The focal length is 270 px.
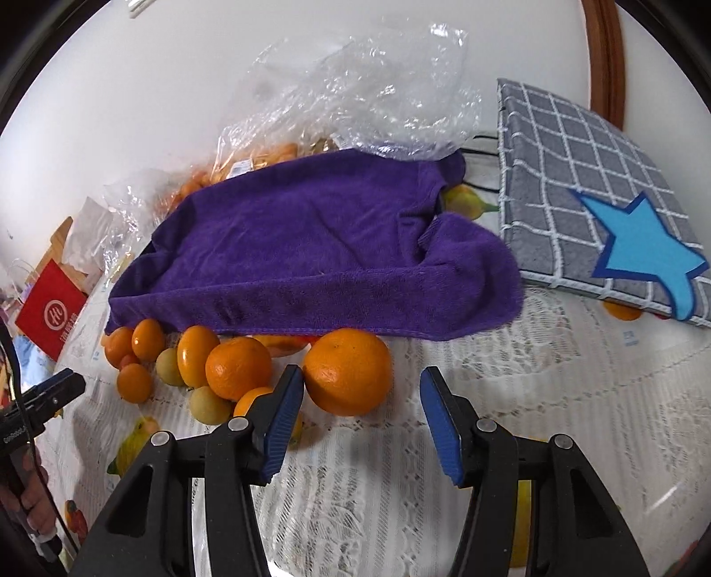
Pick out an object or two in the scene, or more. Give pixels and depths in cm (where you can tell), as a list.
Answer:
- blue star (600, 213)
- biggest orange (349, 371): 11.1 cm
- purple towel (311, 258): 21.0 cm

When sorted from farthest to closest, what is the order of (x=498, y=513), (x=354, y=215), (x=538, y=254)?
(x=354, y=215), (x=538, y=254), (x=498, y=513)

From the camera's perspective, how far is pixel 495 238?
140mm

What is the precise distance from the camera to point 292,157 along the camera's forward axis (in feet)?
1.134

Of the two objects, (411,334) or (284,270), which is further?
(284,270)

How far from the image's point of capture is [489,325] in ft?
0.476

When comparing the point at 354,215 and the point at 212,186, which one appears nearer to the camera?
the point at 354,215

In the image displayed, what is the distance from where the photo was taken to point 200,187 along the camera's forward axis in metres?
0.404

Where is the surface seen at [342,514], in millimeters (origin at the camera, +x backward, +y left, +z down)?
(-98, 8, 98)

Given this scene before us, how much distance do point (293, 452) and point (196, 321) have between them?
12.3 centimetres

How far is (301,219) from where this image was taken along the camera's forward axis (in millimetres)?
254

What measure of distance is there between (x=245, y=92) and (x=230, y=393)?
446mm

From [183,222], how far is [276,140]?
0.616 ft

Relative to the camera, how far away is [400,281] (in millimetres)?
136

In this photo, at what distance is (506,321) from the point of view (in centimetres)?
14.4

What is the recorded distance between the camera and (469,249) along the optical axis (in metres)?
0.131

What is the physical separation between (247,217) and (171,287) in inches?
4.65

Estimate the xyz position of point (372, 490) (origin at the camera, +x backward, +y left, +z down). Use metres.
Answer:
(-0.105, -0.005, 0.087)
